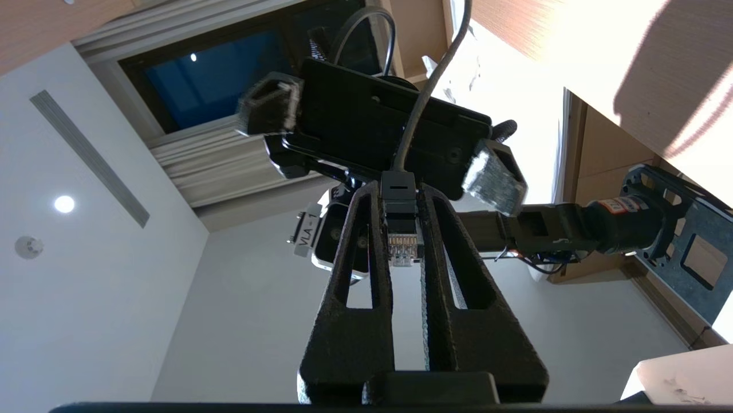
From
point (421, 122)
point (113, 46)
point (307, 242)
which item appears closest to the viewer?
point (421, 122)

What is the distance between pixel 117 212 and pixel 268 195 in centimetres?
107.5

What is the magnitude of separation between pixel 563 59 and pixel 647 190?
0.248 metres

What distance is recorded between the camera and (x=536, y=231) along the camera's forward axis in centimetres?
57.8

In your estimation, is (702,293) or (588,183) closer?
(702,293)

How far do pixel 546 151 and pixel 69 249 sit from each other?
2.300 m

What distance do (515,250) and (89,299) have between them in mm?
2182

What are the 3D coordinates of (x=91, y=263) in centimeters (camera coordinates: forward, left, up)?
(198.4, 148.6, -28.2)

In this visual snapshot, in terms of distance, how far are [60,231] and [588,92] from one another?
2299 millimetres

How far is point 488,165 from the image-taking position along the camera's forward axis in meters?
0.173

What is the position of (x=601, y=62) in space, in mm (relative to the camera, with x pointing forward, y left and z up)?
(522, -327, 208)

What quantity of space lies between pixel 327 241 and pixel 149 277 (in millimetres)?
2524

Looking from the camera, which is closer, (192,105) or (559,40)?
(559,40)

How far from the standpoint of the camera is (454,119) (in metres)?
0.211

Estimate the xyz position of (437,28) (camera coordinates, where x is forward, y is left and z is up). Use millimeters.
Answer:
(2323, -431, 1135)

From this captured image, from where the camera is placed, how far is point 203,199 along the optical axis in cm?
301.9

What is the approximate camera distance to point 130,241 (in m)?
2.277

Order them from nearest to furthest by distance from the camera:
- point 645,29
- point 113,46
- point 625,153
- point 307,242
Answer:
point 307,242
point 645,29
point 625,153
point 113,46

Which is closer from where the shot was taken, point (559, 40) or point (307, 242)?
point (307, 242)

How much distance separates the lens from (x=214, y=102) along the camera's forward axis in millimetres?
2775

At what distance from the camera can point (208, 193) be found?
2.983m

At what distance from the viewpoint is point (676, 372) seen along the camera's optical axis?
0.308 m

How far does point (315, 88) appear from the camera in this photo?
21.0 cm
